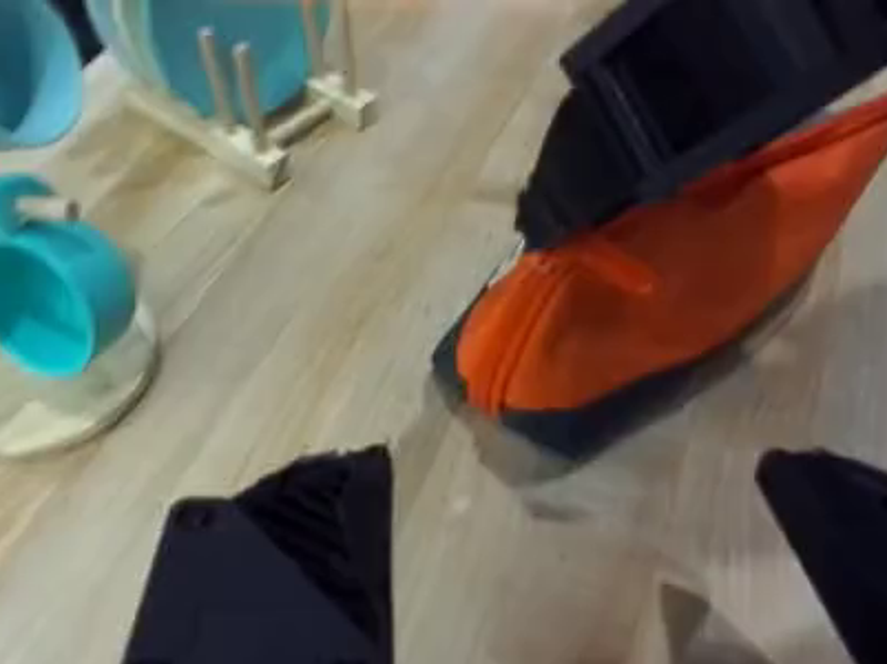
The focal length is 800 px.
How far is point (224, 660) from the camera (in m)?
0.14
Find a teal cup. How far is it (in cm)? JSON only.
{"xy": [49, 268], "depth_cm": 30.5}
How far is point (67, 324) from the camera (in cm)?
32.1
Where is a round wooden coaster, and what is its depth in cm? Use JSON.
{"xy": [5, 412], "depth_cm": 34.0}
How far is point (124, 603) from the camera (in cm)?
29.6
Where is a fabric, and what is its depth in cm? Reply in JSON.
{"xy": [613, 308], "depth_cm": 28.4}
